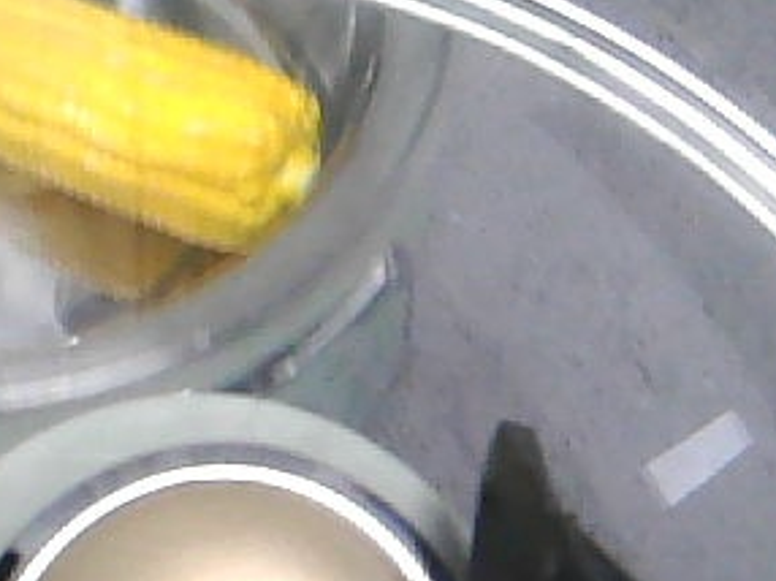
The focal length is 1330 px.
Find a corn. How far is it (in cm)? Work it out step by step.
Pixel: (158, 126)
Opposite edges: (32, 172), (97, 3)
Size in the image = sqrt((97 - 32)**2 + (172 - 3)**2) = 181 px
Physical size ~ 4.8 cm
Depth = focal length * physical size / size in the image = 1330 * 4.8 / 181 = 35.3 cm
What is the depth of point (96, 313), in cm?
36.6
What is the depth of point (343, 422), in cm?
31.3
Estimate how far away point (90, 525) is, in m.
0.109
